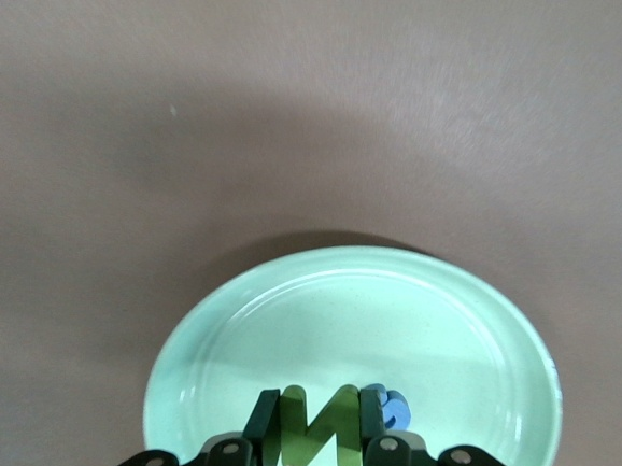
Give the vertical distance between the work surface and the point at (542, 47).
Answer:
~0.0 cm
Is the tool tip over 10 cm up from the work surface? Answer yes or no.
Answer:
no
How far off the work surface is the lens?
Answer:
~18.5 cm
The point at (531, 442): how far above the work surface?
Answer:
~1.8 cm
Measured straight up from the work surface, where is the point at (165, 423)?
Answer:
~1.7 cm
